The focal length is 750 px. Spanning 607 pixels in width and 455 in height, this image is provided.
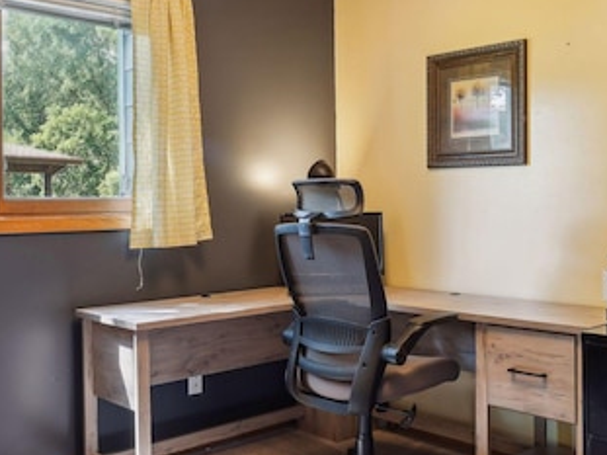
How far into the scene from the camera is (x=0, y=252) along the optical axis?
2.89 meters

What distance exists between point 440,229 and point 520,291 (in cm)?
52

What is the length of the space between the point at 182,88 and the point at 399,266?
4.66 ft

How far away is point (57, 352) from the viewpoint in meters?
3.05

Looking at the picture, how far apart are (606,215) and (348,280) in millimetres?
1142

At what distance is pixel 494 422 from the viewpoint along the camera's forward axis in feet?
11.2

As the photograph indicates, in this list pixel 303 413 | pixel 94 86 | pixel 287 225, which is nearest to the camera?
pixel 287 225

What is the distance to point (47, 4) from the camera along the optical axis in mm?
3037

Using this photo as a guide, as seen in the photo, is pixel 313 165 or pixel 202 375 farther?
pixel 313 165

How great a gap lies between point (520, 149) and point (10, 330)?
224 centimetres

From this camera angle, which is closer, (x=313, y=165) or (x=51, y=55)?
(x=51, y=55)

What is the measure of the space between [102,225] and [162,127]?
0.49 m

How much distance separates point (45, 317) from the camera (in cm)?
302

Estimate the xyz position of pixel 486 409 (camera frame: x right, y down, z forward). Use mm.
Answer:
(699, 690, 2868)

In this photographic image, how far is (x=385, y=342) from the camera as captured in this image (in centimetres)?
265

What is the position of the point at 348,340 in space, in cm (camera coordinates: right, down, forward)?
(16, 41, 272)

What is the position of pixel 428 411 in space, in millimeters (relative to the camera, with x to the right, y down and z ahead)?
(615, 902, 3706)

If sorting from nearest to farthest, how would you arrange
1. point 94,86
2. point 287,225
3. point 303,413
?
point 287,225 < point 94,86 < point 303,413

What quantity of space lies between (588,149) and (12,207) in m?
2.34

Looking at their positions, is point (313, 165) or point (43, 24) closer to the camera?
point (43, 24)

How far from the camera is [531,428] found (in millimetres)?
3263

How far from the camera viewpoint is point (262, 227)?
378 centimetres

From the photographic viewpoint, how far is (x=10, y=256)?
292 cm
